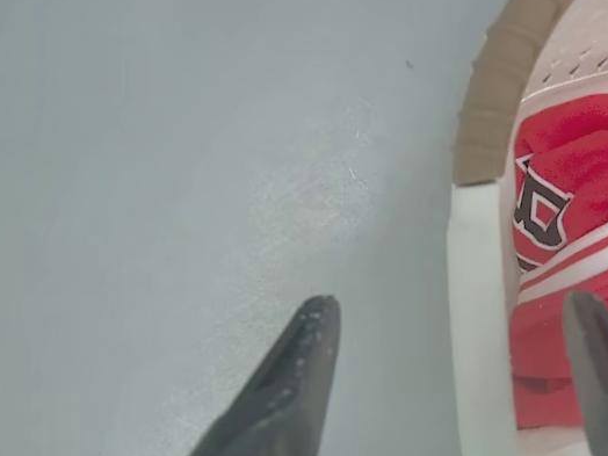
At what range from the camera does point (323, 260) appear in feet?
0.94

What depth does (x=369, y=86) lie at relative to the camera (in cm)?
28.0

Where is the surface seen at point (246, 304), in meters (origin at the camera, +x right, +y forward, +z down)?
(-0.027, 0.296, 0.038)

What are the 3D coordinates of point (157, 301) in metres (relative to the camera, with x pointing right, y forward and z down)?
(-0.068, 0.303, 0.036)

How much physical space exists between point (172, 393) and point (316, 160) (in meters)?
0.14

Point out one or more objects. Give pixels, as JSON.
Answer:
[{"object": "white handles", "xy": [475, 338]}]

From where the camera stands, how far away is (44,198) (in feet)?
1.03

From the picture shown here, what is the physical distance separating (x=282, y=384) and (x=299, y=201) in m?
0.20

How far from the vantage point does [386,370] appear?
286 millimetres

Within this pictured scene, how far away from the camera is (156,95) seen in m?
0.30

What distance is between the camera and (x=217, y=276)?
0.30 metres

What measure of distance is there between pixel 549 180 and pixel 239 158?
0.15 metres

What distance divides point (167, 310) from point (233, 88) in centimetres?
11.1

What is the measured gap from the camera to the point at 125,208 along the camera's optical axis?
0.31 m

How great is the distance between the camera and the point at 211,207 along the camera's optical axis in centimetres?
29.8
